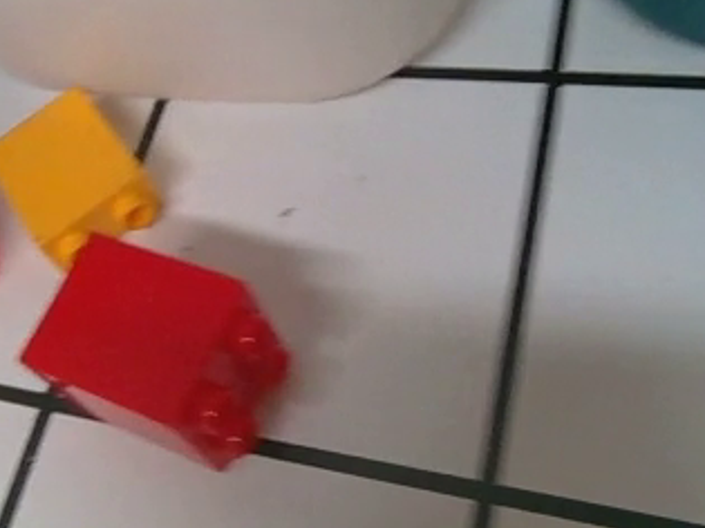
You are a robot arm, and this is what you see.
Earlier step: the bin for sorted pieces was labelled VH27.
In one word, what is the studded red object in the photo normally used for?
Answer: Building
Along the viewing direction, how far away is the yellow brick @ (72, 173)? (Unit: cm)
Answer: 21.0cm
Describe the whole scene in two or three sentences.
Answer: A glossy red toy brick and a yellow one lie close together on white tiles with dark grout lines. A smooth, pale rounded object covers the upper left of the view, and part of a teal object shows in the top right corner.
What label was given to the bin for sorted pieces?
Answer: VH27
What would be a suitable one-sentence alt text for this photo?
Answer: A red toy brick and a yellow toy brick lie on a white tiled surface with dark grout lines.
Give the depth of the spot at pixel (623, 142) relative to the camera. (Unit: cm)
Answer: 20.5cm
